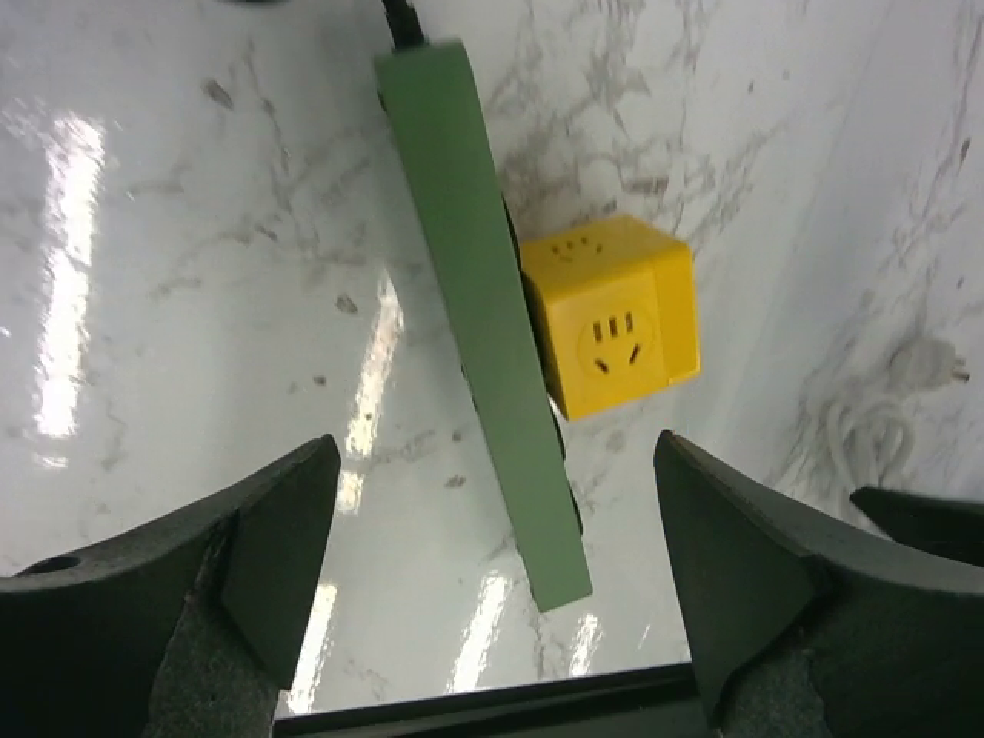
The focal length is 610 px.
[request] Horizontally in the image, is the yellow plug on the left or the right of the green power strip?
[reply] right
[request] Compared to the yellow plug, is the green power strip down or up on screen?
[reply] up
